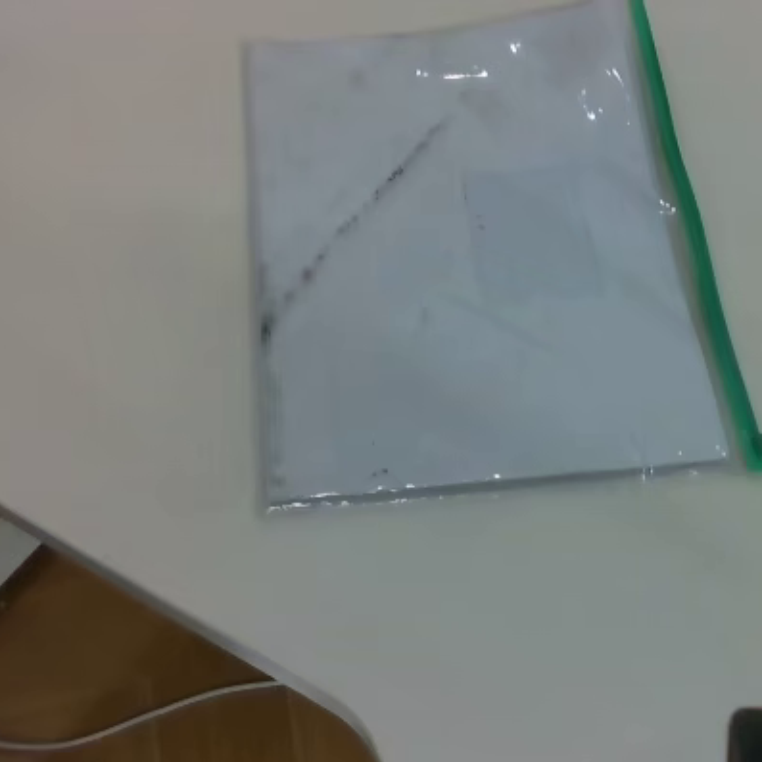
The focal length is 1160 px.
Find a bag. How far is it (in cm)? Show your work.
Location: (467, 288)
Opposite edges: (254, 269), (705, 234)
Apparent size = √((705 − 254)² + (269 − 234)²) = 452 px
Real size ≈ 23.6 cm
Distance = focal length × real size / apparent size = 1160 × 23.6 / 452 = 60.6 cm
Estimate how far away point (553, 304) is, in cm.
59.5
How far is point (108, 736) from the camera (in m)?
1.125
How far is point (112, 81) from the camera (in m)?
0.646
